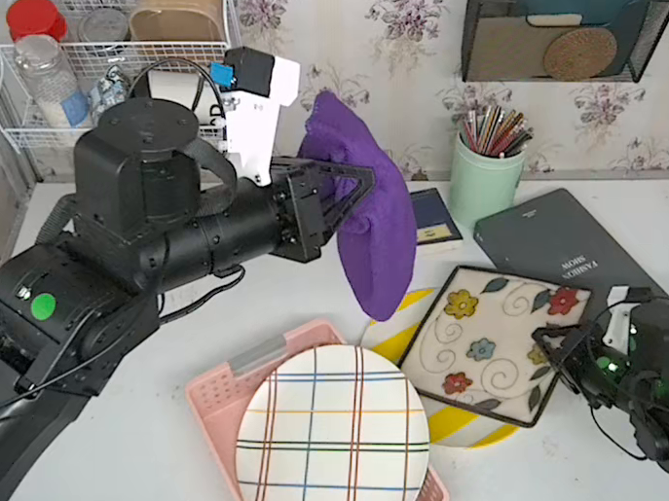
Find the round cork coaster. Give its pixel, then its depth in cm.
(576, 53), 99.6 cm
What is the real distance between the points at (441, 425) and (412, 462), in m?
0.104
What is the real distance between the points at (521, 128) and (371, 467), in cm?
55.0
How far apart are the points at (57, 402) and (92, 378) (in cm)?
2.4
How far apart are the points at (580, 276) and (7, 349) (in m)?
0.849
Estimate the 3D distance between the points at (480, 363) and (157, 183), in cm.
61.4
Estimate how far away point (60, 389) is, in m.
0.393
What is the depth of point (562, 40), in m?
0.976
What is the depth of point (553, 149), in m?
1.243
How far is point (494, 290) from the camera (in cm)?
97.9
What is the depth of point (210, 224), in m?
0.462
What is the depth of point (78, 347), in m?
0.389
